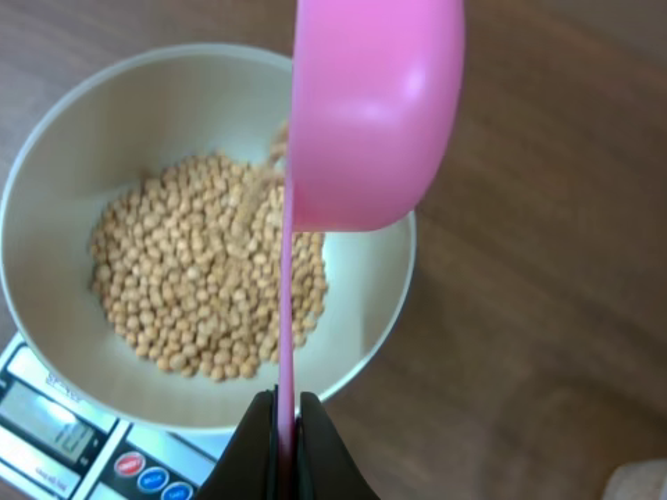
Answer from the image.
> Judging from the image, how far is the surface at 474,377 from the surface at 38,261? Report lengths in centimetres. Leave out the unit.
24.8
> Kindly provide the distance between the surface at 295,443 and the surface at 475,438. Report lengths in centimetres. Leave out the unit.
23.5
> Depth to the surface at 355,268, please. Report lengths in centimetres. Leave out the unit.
22.9
